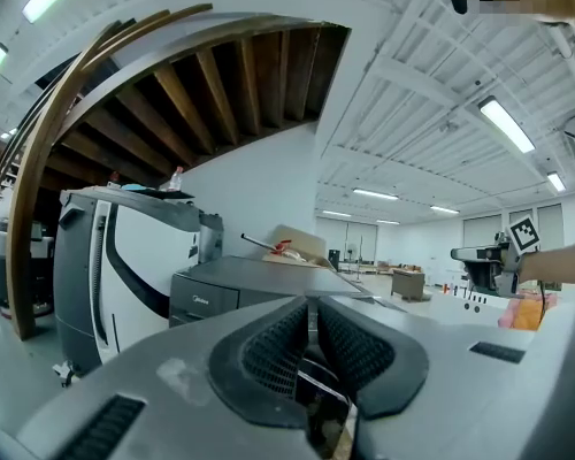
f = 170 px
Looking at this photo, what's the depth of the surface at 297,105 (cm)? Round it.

149 centimeters

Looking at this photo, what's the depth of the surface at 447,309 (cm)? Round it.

241 centimeters

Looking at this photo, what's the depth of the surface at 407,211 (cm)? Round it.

408 centimeters

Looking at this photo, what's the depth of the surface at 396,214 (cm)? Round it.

441 centimeters

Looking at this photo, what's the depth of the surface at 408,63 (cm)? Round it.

84 centimeters

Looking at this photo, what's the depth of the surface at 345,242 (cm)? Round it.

510 centimeters

